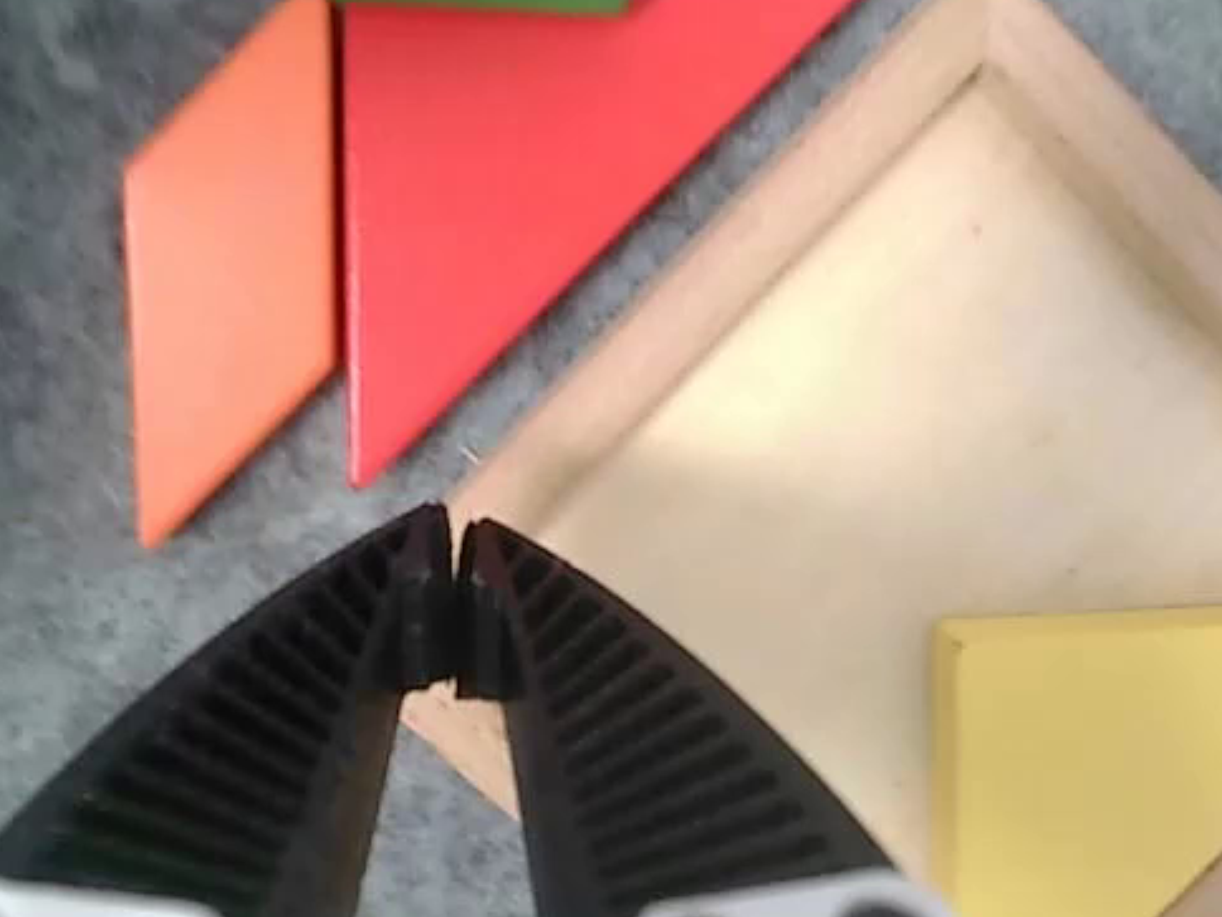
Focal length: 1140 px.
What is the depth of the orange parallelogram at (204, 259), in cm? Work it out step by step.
Physical span: about 2.5 cm
Edge pixels: (125, 261), (334, 256)
Apparent span = sqrt((334 - 125)^2 + (261 - 256)^2) = 209 px
Distance = focal length * physical span / apparent span = 1140 * 2.5 / 209 = 13.6 cm
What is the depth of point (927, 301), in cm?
15.2
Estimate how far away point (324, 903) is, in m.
0.087
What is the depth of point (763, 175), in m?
0.149
